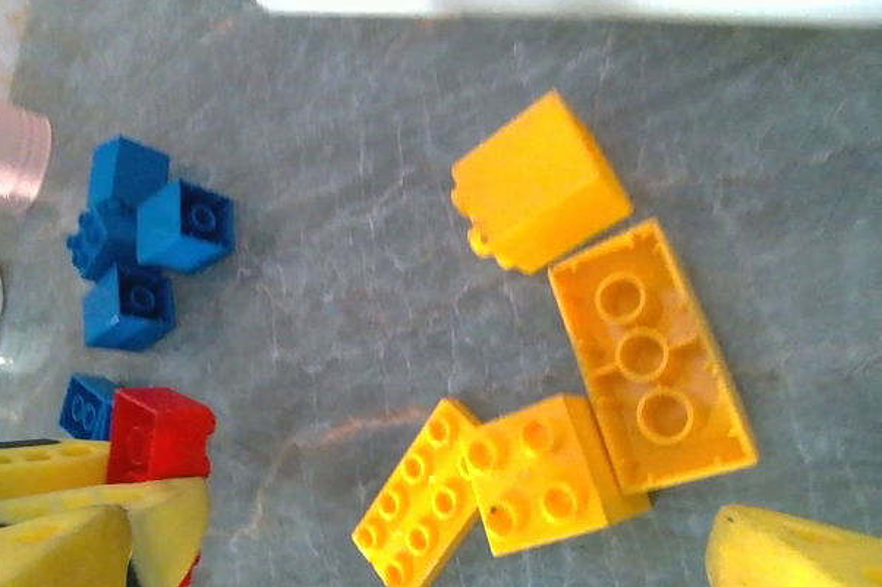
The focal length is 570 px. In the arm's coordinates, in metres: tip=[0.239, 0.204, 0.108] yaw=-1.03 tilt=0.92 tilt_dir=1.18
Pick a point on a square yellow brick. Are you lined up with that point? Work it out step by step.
Square yellow brick: at (545, 485)
Going straight down, the gripper lands at: (554, 511)
Offset right in the image: about -0.003 m
Offset up in the image: about 0.007 m
Image right, in the arm's axes = (cos(yaw), sin(yaw)) = (cos(-1.03), sin(-1.03)) = (0.515, -0.857)
Image up, in the arm's axes = (-sin(yaw), cos(yaw)) = (0.857, 0.515)
Move = offset right * image right + offset up * image up = -0.003 * (0.515, -0.857) + 0.007 * (0.857, 0.515) = (0.004, 0.006) m
New position = tip + move = (0.239, 0.204) + (0.004, 0.006) = (0.243, 0.210) m
Distance to move = sqrt(0.004^2 + 0.006^2) = 0.007 m
Lined up (within 0.02 m)? 0.007 < 0.02, so yes
